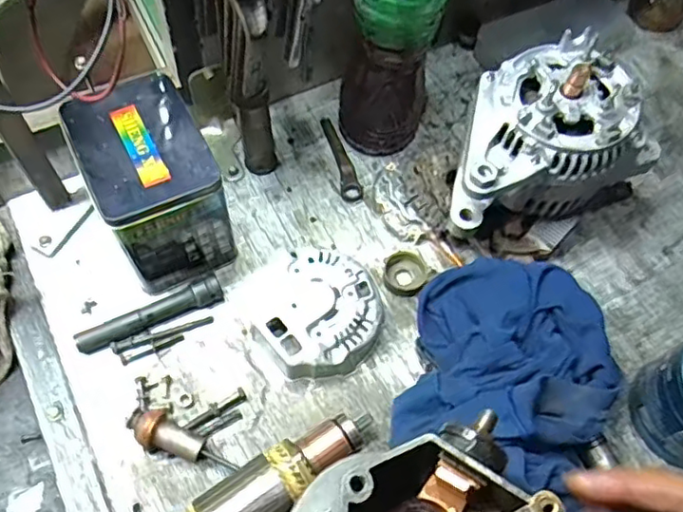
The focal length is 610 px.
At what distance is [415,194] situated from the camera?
22.06 inches

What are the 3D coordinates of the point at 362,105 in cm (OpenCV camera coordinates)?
(1.9, -14.0, 58.1)

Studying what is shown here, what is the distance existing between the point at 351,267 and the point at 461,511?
0.320m

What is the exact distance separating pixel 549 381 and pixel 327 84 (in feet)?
1.287

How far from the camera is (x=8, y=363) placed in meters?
0.527

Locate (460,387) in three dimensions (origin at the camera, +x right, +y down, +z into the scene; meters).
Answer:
(0.088, 0.098, 0.455)

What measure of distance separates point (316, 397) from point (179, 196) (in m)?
0.198

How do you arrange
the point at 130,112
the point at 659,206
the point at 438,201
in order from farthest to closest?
the point at 659,206 > the point at 438,201 > the point at 130,112

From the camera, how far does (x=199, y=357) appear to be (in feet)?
1.698

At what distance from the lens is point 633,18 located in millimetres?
755

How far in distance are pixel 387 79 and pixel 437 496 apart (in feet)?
1.331

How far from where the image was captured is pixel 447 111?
2.175ft

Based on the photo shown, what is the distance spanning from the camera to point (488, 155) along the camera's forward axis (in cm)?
50.9

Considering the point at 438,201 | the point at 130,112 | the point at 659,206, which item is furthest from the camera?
the point at 659,206

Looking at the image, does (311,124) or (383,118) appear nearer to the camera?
(383,118)

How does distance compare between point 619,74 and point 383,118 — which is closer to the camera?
point 619,74

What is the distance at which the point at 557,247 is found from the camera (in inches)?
22.74

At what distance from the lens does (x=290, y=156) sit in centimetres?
62.5

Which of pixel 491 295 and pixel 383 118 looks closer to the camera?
pixel 491 295

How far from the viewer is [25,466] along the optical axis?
49.6 cm

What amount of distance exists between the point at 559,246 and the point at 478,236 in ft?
0.247

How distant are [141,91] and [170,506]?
0.329 meters

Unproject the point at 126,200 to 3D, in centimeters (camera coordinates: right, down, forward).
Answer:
(-15.5, -4.0, 43.9)
